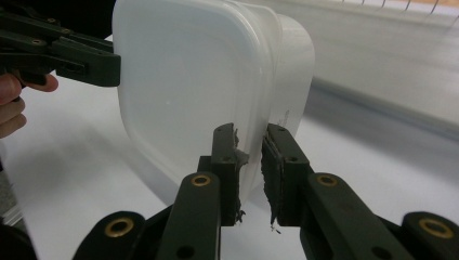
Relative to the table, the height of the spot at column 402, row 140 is 0 millimeters.
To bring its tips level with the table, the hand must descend 100 millimeters.
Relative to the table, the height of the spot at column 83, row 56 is 116 millimeters.
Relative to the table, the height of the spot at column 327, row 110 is 0 millimeters.
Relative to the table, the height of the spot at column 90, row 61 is 112 millimeters.
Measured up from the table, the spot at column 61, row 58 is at 118 millimeters.
